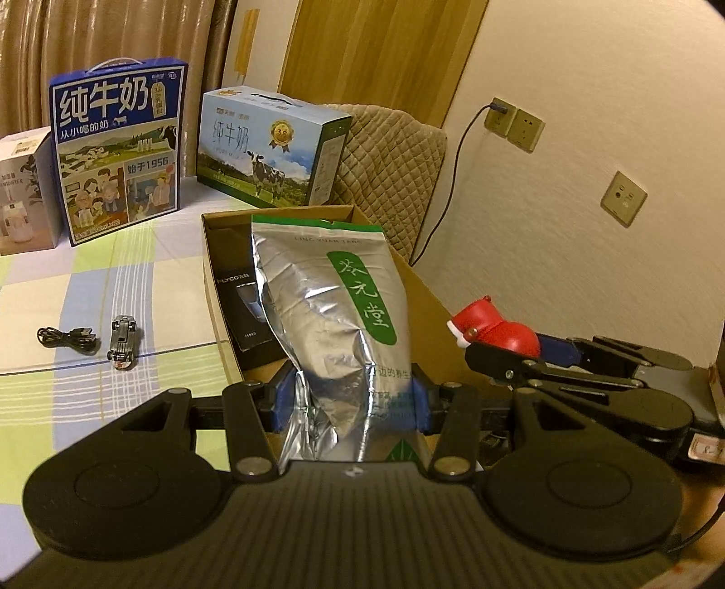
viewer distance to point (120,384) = 30.6 cm
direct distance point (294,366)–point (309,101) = 70.5 cm
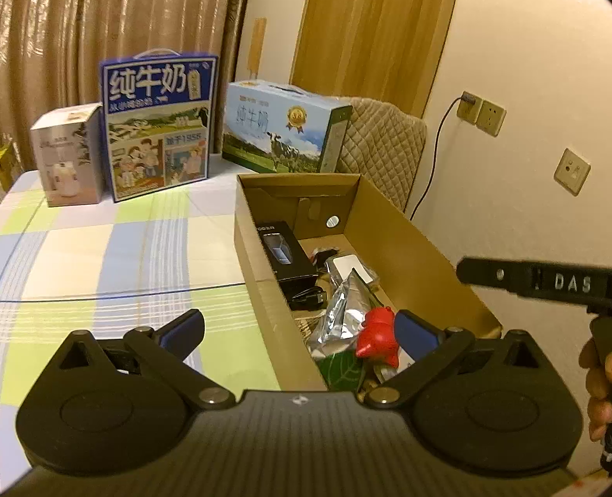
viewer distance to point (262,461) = 4.2 cm
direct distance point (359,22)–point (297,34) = 17.9 cm
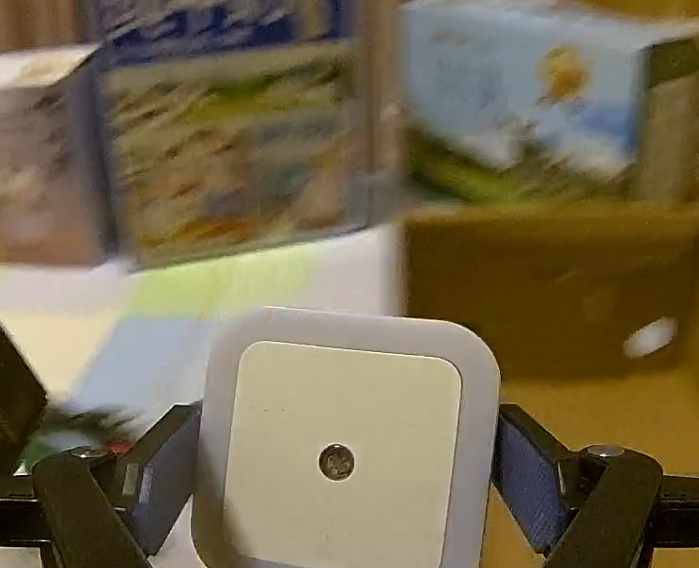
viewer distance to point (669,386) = 44.7 cm
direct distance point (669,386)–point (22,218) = 55.3 cm
